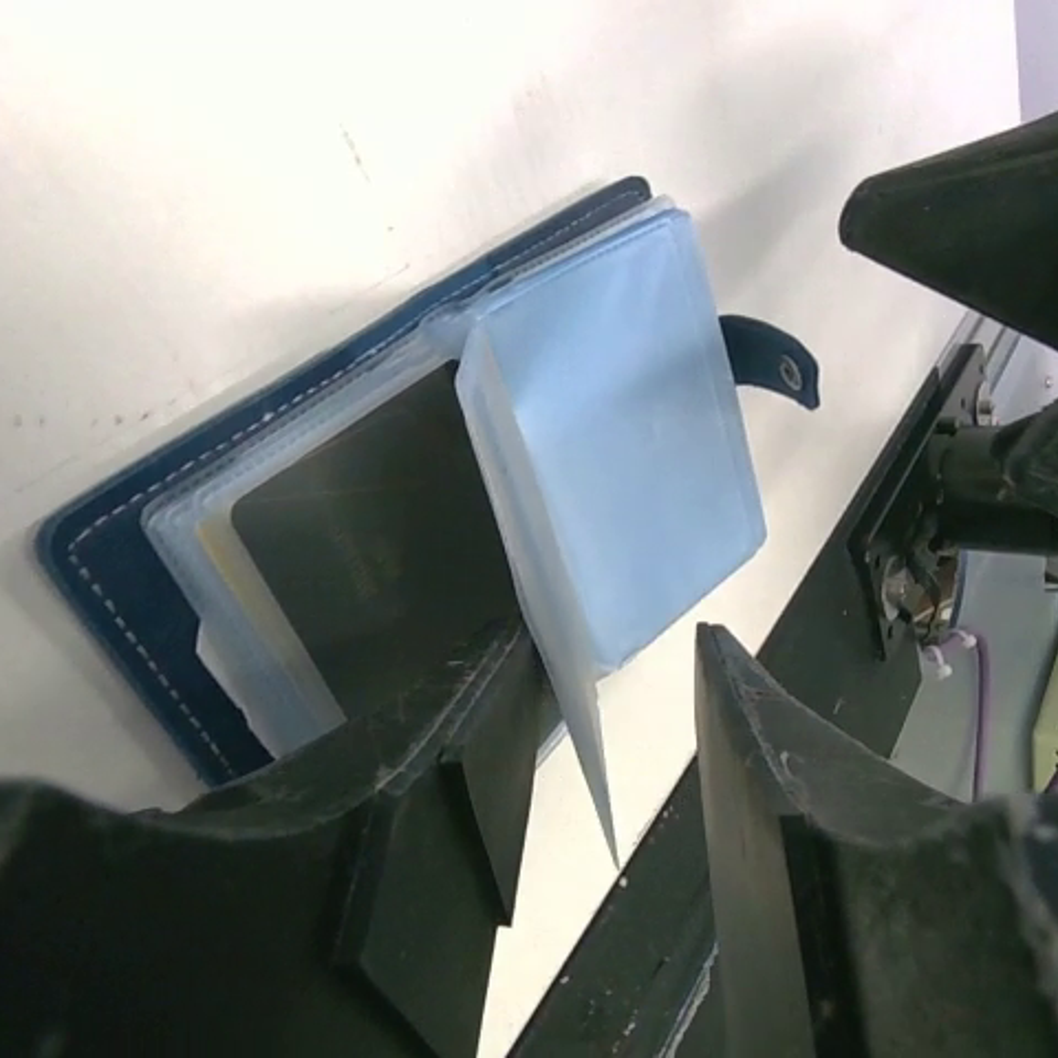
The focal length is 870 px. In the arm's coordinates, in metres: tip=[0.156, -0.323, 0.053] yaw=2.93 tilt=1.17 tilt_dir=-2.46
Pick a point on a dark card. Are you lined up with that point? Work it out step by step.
Dark card: pixel (373, 541)
Spot straight below the gripper: (458, 608)
Error right in the image: about -0.021 m
Error up in the image: about 0.015 m
Image right, in the arm's axes = (cos(yaw), sin(yaw)) = (cos(2.93), sin(2.93)) = (-0.978, 0.210)
Image up, in the arm's axes = (-sin(yaw), cos(yaw)) = (-0.210, -0.978)
Move = error right * image right + error up * image up = -0.021 * (-0.978, 0.210) + 0.015 * (-0.210, -0.978) = (0.017, -0.019) m
Goal = tip + move = (0.156, -0.323) + (0.017, -0.019) = (0.173, -0.342) m
Distance to move = sqrt(0.017^2 + (-0.019)^2) = 0.025 m
Lined up (within 0.02 m)? 0.025 >= 0.02, so no
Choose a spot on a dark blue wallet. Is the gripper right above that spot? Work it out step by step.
Dark blue wallet: pixel (98, 556)
Spot straight below the gripper: (458, 608)
Error right in the image: about -0.064 m
Error up in the image: about 0.016 m
Image right, in the arm's axes = (cos(yaw), sin(yaw)) = (cos(2.93), sin(2.93)) = (-0.978, 0.210)
Image up, in the arm's axes = (-sin(yaw), cos(yaw)) = (-0.210, -0.978)
Move = error right * image right + error up * image up = -0.064 * (-0.978, 0.210) + 0.016 * (-0.210, -0.978) = (0.059, -0.029) m
Goal = tip + move = (0.156, -0.323) + (0.059, -0.029) = (0.215, -0.352) m
Distance to move = sqrt(0.059^2 + (-0.029)^2) = 0.066 m
Lined up (within 0.02 m)? 0.066 >= 0.02, so no
